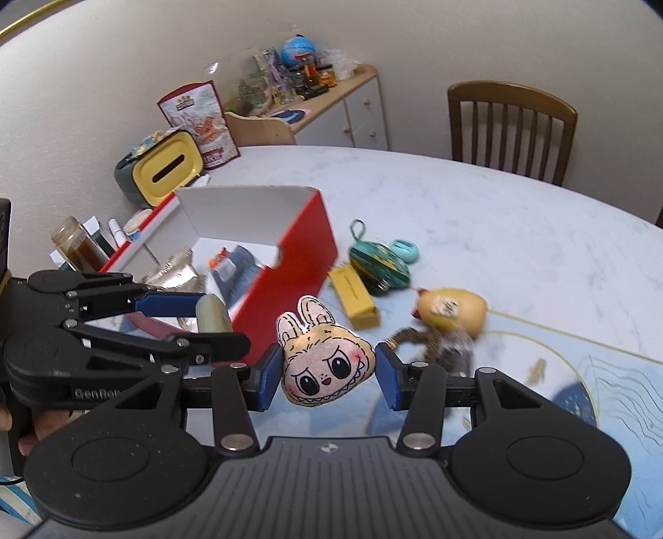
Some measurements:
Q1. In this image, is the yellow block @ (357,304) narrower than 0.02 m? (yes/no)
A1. no

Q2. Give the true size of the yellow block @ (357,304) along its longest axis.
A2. 0.081 m

